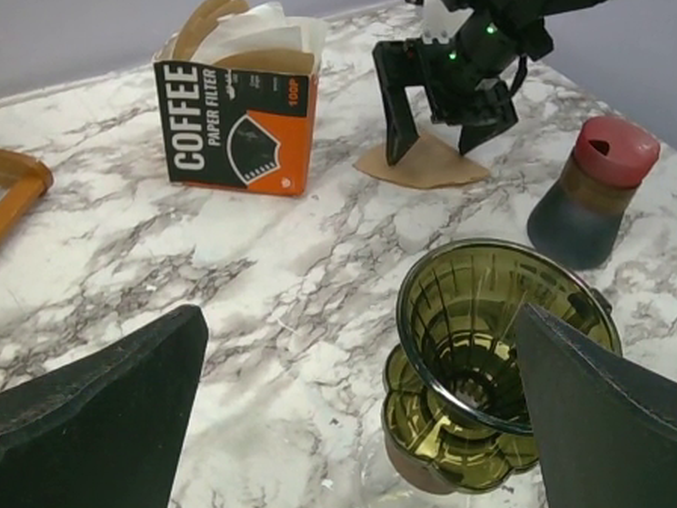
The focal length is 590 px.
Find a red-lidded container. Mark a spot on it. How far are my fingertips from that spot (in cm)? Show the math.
Where the fingertips would meet: pixel (360, 320), depth ≈ 14.9 cm
Red-lidded container: pixel (574, 223), depth ≈ 56.1 cm
Ahead = object depth - fingertip depth = 56.1 - 14.9 = 41.2 cm
Right of the fingertips ≈ 18.5 cm
Down from the fingertips ≈ -4.0 cm
Distance = √(ahead² + right² + down²) = √(41.2² + 18.5² + (-4.0)²) = 45.3 cm
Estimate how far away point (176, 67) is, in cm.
50.1
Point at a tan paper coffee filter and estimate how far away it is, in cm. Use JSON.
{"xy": [431, 165], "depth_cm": 66.7}
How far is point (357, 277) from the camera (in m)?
0.545
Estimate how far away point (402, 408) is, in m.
0.293
